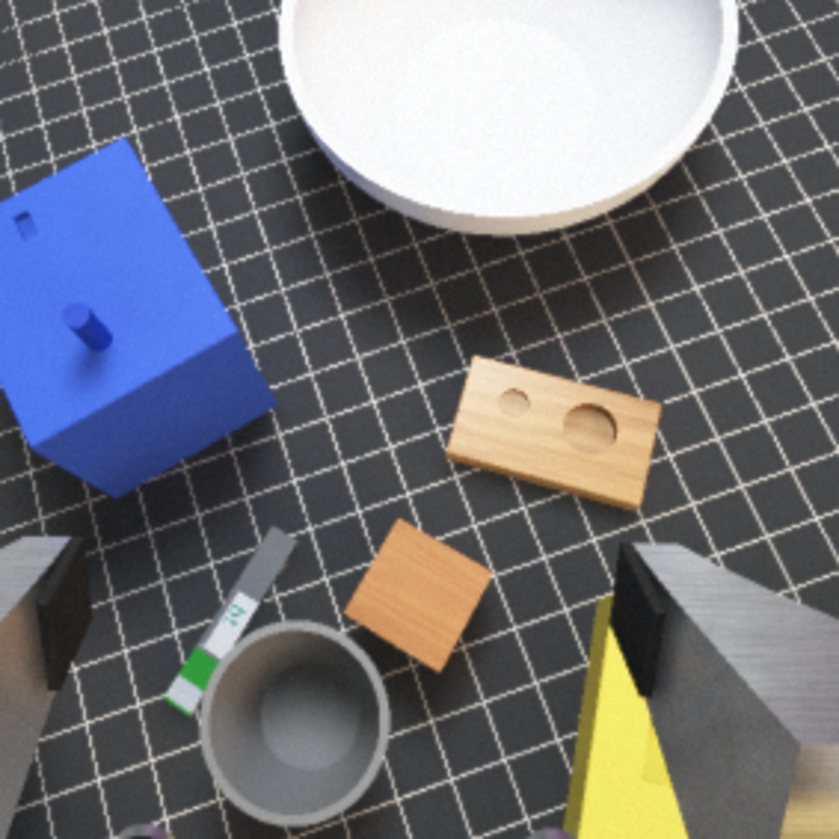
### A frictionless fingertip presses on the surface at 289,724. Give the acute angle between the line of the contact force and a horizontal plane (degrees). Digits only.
90

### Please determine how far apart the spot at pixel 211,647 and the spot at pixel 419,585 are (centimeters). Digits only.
7.7

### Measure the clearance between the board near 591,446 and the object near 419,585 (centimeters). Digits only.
3.1

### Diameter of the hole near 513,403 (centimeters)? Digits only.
1.1

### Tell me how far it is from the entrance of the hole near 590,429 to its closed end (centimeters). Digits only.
0.6

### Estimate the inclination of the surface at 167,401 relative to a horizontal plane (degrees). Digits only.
90

